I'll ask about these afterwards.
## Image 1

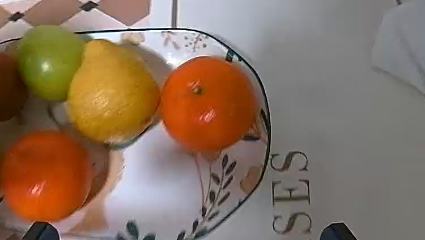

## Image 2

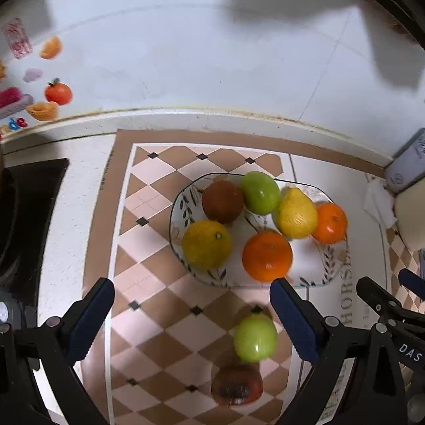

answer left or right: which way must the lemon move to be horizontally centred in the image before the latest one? right
